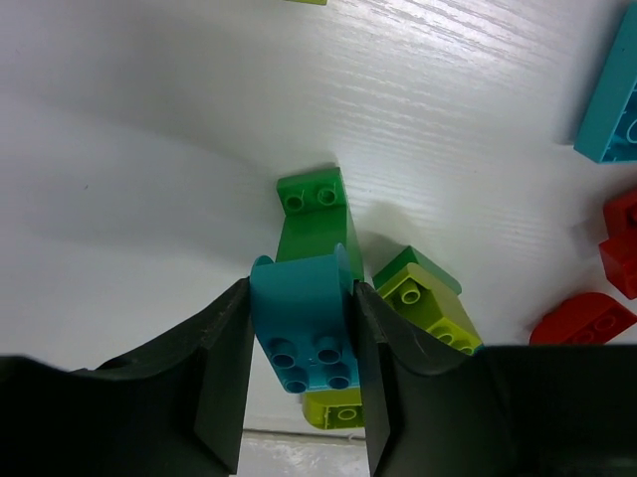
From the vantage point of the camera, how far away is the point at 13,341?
0.237 m

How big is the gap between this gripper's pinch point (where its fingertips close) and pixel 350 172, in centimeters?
7.1

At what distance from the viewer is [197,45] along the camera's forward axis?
0.155 m

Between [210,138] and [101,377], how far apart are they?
0.150 m

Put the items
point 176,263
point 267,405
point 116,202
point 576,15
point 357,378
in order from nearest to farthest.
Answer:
point 357,378
point 576,15
point 116,202
point 176,263
point 267,405

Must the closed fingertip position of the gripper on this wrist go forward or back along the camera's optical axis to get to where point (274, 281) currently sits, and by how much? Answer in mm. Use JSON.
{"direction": "back", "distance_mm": 19}

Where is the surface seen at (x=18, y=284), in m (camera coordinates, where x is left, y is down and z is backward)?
(0.168, 0.025, -0.213)

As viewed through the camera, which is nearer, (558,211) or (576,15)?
(576,15)

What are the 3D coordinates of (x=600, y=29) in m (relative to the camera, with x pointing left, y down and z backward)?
(-0.119, -0.090, -0.165)

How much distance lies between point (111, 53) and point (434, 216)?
0.552 feet

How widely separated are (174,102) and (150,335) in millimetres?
150

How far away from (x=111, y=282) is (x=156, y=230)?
0.047 meters

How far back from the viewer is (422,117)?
0.593ft

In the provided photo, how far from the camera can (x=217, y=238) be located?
0.208 metres

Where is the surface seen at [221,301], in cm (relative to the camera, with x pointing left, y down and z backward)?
(3.0, 1.9, -11.8)

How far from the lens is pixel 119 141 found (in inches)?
6.85

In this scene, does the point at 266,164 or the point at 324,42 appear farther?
the point at 266,164

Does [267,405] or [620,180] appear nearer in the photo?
[620,180]

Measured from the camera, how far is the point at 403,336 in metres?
0.089

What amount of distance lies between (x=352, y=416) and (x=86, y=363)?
7.34 inches

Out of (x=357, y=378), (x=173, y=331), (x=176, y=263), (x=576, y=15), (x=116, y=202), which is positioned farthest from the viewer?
(x=176, y=263)

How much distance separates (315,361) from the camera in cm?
13.7

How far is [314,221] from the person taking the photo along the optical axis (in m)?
0.180

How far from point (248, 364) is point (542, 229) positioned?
18.8 cm

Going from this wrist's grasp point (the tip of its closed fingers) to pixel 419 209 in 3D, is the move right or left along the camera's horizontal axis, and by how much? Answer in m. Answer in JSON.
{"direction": "right", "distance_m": 0.059}

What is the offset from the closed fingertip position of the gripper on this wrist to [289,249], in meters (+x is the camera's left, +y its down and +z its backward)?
(0.007, -0.014, -0.012)

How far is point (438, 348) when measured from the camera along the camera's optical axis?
0.082 metres
